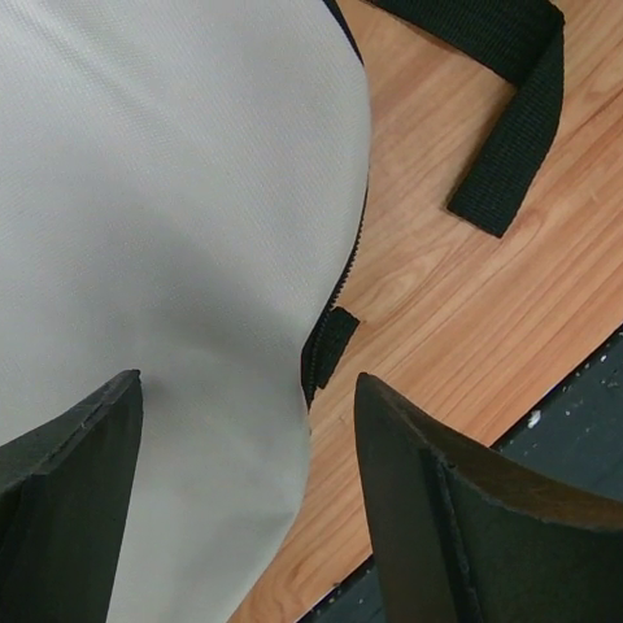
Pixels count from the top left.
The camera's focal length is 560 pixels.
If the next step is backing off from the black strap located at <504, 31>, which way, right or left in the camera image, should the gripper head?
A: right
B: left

B

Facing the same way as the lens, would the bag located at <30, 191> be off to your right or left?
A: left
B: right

A

